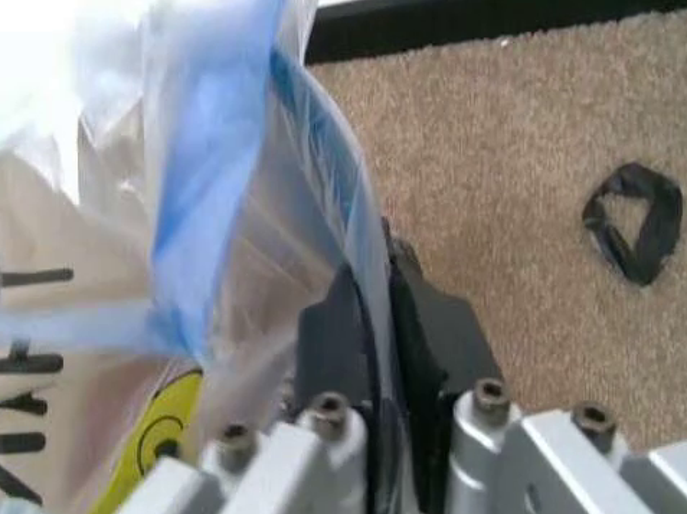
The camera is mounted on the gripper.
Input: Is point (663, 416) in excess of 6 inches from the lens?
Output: yes
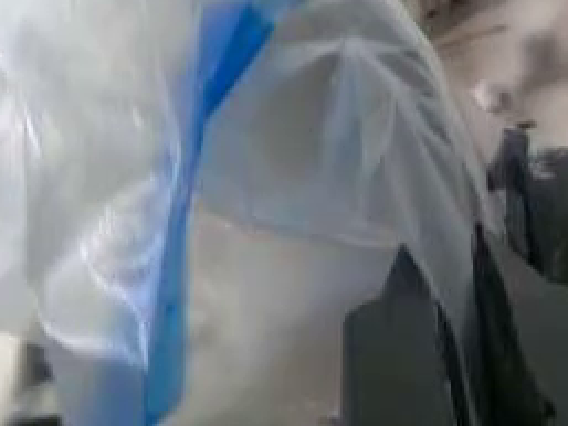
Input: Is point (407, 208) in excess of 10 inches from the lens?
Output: no
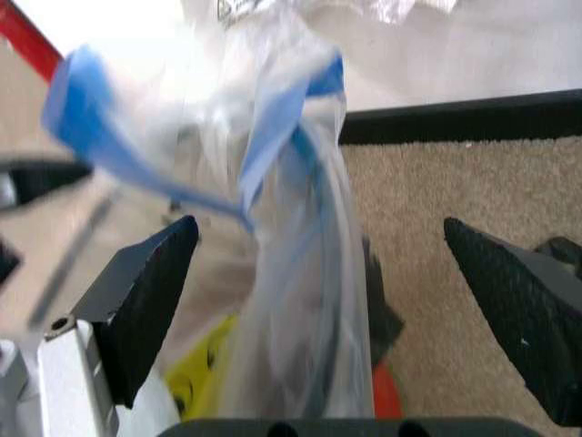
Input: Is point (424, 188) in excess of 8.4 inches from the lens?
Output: yes
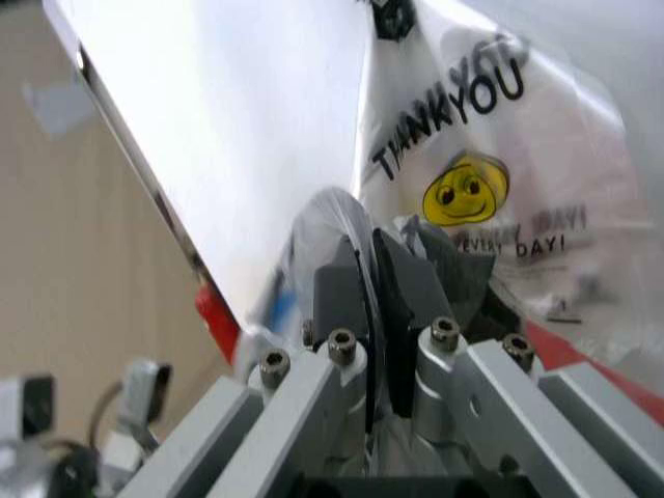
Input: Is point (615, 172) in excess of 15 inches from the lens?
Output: no
